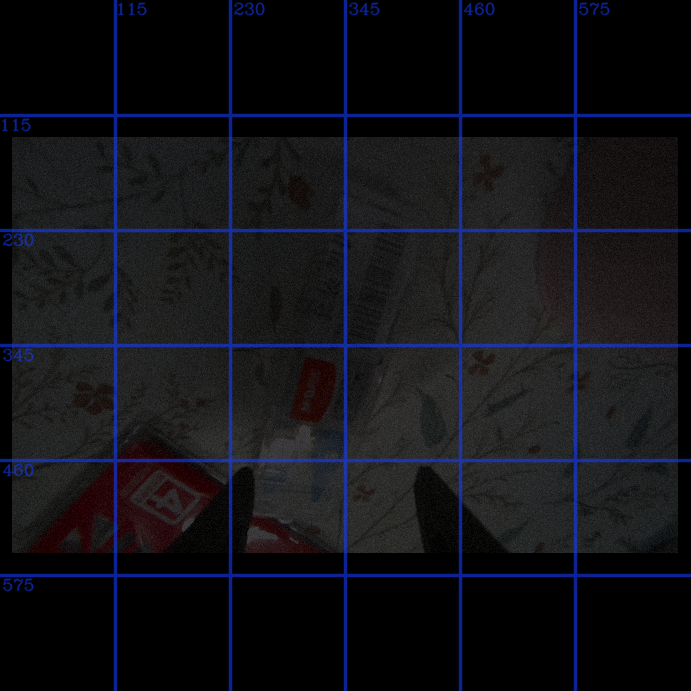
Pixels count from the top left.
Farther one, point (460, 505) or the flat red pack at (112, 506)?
the flat red pack at (112, 506)

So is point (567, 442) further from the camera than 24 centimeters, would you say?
no

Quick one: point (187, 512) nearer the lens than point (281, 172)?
no

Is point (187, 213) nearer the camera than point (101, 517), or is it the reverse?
point (187, 213)

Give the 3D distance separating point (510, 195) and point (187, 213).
roughly 12.3 centimeters

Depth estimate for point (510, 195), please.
roughly 10.1 centimeters

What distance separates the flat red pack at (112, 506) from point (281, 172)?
roughly 14.3 centimeters

